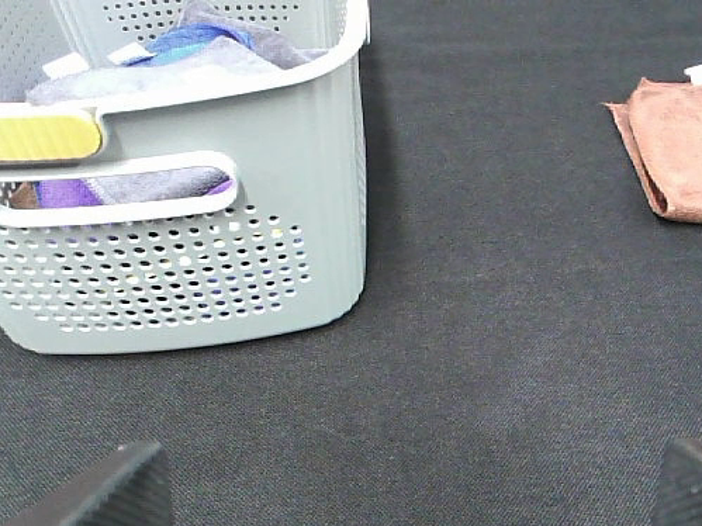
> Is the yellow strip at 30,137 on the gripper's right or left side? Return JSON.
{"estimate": "left"}
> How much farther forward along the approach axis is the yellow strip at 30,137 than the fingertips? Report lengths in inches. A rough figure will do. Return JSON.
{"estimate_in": 8}
